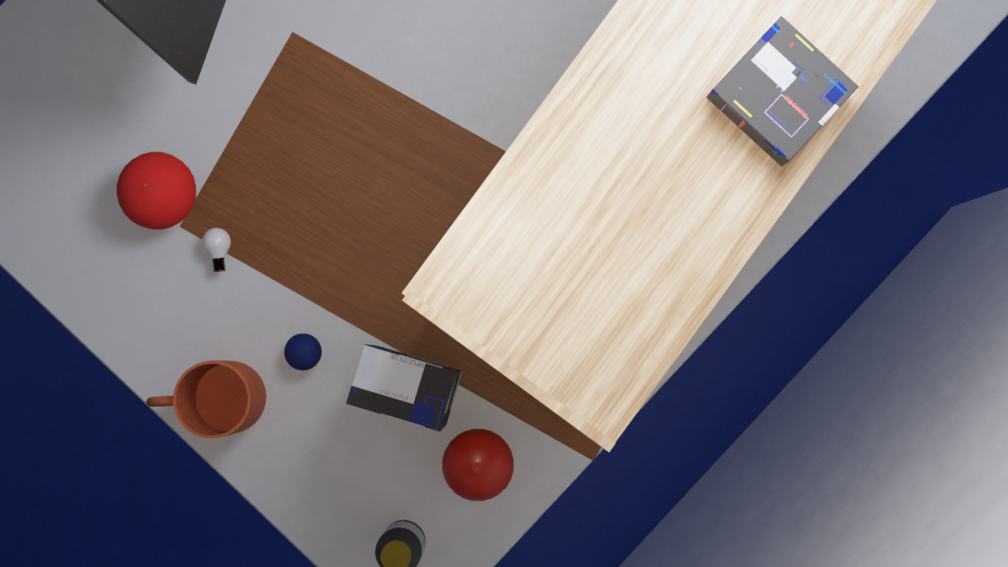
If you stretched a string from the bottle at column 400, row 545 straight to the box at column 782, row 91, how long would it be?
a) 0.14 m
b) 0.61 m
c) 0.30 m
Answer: b)
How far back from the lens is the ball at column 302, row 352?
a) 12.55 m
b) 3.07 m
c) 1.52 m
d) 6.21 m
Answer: c)
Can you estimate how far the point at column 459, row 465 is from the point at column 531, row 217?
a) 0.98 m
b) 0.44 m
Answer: b)
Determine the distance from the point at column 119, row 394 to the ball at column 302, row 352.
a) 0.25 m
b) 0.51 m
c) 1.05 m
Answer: c)
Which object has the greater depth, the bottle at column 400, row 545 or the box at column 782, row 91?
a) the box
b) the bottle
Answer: b)
